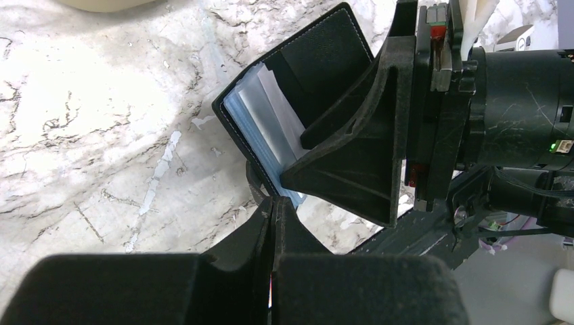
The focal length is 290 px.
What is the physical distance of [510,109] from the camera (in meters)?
0.125

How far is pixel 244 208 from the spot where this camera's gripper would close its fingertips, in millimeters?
99

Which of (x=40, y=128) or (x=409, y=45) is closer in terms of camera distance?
(x=409, y=45)

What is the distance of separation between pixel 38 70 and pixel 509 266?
65.7cm

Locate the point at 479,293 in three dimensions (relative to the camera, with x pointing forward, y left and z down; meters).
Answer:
(0.456, -0.298, 0.200)

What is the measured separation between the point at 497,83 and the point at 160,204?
0.689 ft

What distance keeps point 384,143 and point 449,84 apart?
0.040m

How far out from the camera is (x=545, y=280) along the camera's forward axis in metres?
0.581

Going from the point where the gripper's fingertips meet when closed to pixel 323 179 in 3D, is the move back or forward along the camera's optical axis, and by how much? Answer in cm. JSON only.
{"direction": "forward", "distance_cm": 3.2}

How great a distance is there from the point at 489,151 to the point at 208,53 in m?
0.187

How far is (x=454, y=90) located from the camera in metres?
0.112

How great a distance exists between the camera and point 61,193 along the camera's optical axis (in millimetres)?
179

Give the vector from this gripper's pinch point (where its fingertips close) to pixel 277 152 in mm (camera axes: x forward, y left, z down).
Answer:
(55, 1, -28)

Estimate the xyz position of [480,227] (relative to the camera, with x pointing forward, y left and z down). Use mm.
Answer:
(422, -278, 89)

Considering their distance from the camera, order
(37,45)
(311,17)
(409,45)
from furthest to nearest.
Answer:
(311,17), (37,45), (409,45)

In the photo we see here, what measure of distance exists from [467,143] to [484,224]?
36.9 centimetres

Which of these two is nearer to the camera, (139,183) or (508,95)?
(508,95)

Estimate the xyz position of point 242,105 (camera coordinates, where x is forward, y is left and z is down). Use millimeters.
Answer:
(183, 29, -38)

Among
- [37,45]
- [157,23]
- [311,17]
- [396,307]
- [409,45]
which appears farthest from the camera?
[311,17]

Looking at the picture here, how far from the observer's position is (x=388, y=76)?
0.377 feet

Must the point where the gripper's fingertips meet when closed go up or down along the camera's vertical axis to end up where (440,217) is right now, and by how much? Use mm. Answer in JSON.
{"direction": "down", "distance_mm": 48}

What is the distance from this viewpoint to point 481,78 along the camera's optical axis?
0.420 ft

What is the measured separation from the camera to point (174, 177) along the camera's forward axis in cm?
21.1

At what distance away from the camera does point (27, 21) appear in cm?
16.2

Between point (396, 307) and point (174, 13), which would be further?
point (174, 13)

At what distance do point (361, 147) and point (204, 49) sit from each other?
13.8cm

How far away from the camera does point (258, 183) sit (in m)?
0.206
